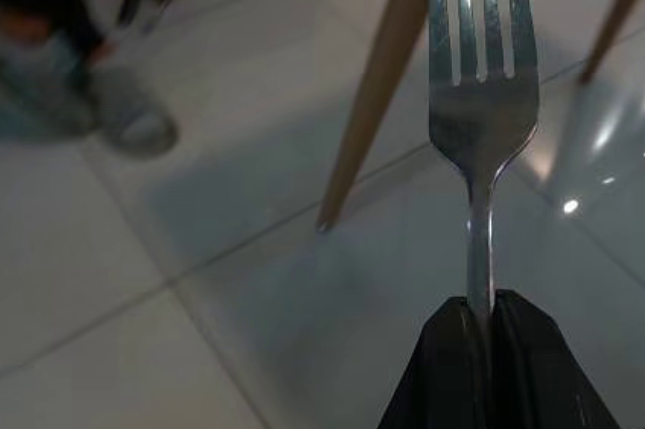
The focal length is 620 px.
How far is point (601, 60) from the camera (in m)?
1.207
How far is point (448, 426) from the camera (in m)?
0.071
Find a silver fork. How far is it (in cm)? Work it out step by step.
Pixel: (481, 120)
Opposite edges: (429, 124), (534, 124)
Size in pixels = 534 − 429 = 105 px
True size ≈ 2.1 cm
Distance = focal length × true size ÷ size in pixels = 620 × 2.1 ÷ 105 = 12.4 cm
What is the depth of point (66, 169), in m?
0.973
